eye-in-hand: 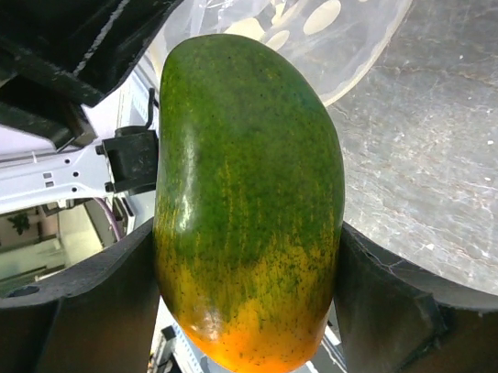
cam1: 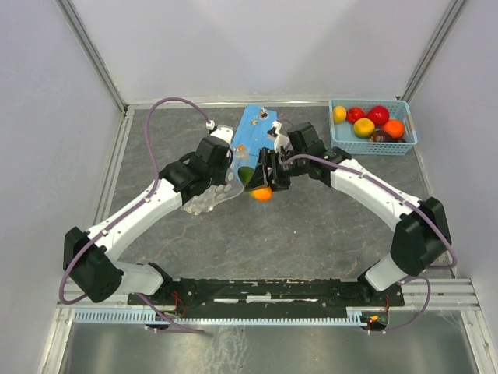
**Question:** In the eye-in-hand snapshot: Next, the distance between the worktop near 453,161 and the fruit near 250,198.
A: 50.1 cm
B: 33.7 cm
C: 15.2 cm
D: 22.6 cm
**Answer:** D

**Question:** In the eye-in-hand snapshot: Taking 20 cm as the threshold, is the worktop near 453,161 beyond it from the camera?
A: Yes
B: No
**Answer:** A

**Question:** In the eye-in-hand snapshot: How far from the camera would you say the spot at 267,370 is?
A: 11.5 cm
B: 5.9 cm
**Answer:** A

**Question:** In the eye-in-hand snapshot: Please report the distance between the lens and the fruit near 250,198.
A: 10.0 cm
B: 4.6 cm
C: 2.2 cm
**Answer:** A

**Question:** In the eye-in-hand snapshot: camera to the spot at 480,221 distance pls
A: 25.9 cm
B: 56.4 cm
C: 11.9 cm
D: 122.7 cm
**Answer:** A

